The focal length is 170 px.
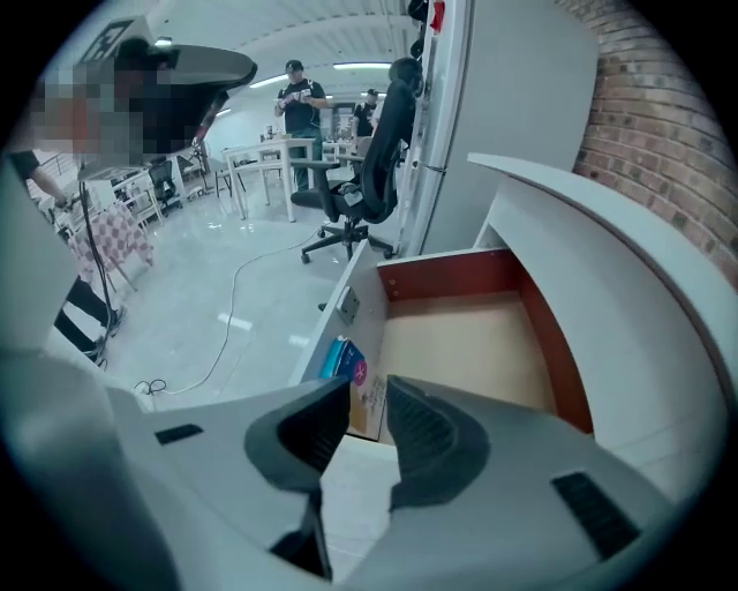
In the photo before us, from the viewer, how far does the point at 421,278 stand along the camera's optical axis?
321 mm

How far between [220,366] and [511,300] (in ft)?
3.43

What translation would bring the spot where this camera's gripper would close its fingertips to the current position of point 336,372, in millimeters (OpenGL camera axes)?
(-26, -26, -56)

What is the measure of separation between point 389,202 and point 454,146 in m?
0.49

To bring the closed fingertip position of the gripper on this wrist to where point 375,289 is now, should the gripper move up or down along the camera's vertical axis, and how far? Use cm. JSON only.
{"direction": "up", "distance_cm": 6.0}

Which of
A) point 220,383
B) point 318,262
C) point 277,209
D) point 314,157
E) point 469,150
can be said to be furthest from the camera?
point 277,209

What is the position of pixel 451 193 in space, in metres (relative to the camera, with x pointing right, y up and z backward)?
(0.283, 0.342, -0.516)

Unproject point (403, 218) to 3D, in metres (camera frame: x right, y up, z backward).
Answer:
(0.232, 0.506, -1.116)

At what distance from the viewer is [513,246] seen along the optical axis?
16.8 centimetres

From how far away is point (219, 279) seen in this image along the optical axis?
38.37 inches

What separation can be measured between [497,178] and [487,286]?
448 mm

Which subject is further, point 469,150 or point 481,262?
point 469,150

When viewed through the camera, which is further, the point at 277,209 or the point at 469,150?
the point at 277,209

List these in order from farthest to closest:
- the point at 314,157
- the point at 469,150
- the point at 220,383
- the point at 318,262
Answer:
the point at 314,157, the point at 318,262, the point at 220,383, the point at 469,150

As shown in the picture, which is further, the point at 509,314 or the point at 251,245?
the point at 251,245

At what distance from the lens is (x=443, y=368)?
0.24 meters

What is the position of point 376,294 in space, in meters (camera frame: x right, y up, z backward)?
(0.014, -0.003, -0.314)

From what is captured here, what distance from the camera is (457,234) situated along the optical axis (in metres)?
0.61

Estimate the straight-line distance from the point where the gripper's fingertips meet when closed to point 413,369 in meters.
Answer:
0.18

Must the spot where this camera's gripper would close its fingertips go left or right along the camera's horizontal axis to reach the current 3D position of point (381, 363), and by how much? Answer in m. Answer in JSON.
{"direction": "right", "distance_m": 0.028}

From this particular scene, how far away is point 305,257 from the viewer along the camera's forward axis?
1.13 m

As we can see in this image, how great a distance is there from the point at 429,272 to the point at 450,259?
1.79 inches

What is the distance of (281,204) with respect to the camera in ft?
6.30

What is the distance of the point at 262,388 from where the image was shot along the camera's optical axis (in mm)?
585

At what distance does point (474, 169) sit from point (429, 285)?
0.46 meters

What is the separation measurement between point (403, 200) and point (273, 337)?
1.06 m

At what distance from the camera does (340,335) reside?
200 millimetres
